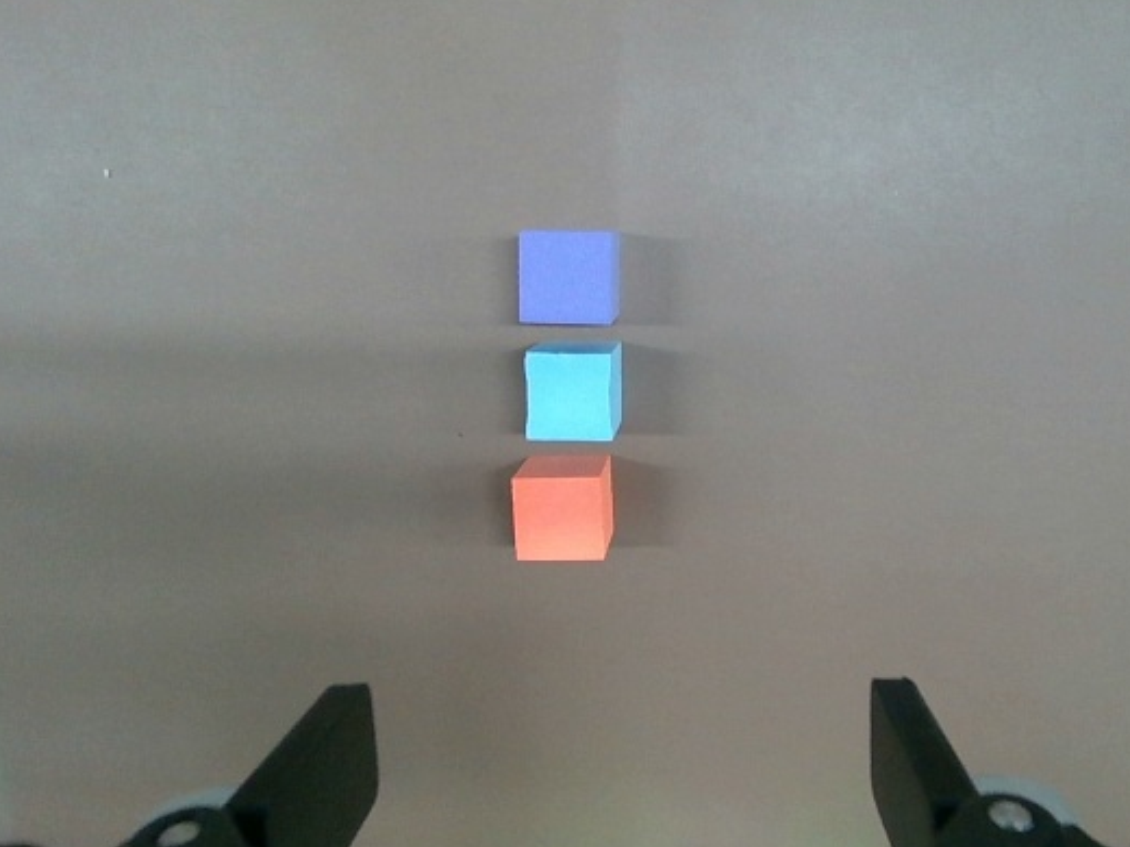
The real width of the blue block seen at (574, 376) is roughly 2.4 in.
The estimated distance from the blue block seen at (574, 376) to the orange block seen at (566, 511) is 3.6 in.
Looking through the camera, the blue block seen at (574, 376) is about 22.3 in away.
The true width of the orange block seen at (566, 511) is 2.6 in.
